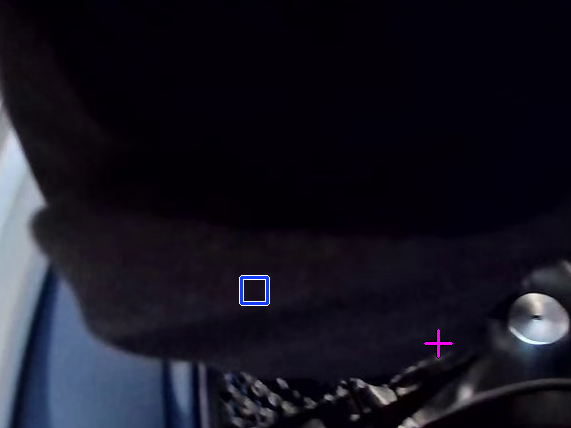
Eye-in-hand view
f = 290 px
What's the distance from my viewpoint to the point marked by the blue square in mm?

62

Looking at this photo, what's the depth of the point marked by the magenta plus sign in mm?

74

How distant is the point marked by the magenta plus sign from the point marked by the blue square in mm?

52

